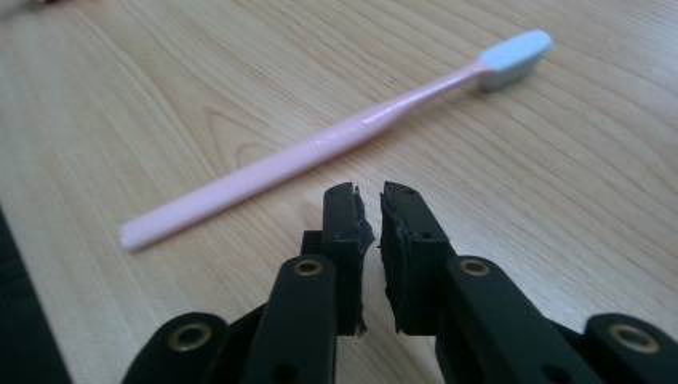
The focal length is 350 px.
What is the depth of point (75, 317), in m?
0.13
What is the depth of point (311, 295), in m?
0.06
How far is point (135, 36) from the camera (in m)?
0.20
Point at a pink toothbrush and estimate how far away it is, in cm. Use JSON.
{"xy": [507, 61], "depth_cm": 13.5}
